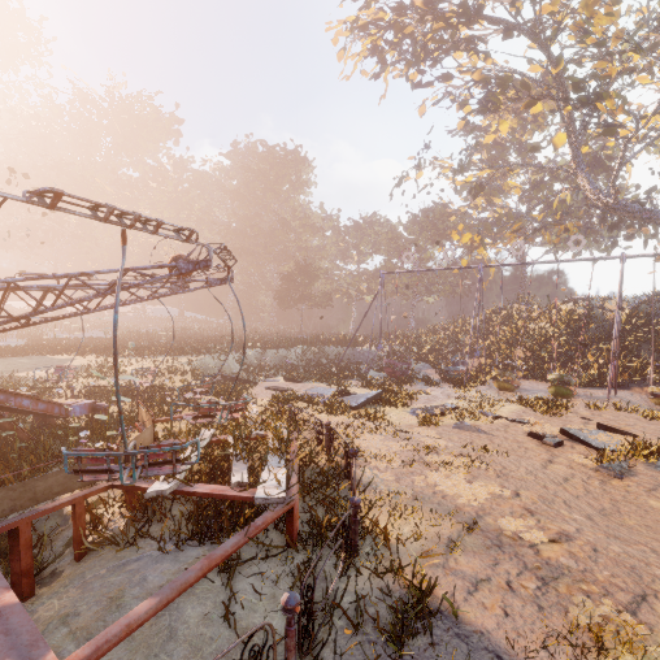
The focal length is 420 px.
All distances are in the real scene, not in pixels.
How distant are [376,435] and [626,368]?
1836cm

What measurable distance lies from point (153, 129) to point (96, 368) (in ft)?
209

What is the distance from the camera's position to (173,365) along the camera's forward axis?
1944 centimetres

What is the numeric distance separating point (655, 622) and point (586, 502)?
3.55 m

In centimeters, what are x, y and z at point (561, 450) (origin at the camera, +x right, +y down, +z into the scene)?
(607, 318, 1057)

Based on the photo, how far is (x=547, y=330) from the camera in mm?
24809

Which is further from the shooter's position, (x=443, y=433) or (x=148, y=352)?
(x=148, y=352)

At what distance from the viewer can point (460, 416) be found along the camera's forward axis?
13.7 metres

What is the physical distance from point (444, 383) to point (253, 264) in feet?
171

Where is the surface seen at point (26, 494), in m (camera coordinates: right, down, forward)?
(-3.55, 1.94, 4.79)

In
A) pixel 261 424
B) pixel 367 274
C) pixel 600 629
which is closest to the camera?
pixel 600 629

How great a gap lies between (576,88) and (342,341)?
72.0 feet

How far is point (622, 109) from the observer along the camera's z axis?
827 inches

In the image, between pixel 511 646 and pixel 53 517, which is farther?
pixel 53 517

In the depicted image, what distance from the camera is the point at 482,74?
27.2 metres

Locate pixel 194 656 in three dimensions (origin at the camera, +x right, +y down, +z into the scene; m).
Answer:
(-1.28, 3.09, 3.71)

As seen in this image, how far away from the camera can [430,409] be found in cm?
1434

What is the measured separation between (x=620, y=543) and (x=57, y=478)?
25.2 ft

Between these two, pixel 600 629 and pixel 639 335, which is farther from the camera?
pixel 639 335

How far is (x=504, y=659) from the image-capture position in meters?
3.47

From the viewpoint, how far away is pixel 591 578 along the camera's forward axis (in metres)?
4.75

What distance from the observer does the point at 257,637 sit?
13.1ft

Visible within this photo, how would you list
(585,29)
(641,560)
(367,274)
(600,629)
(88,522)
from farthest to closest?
(367,274)
(585,29)
(88,522)
(641,560)
(600,629)
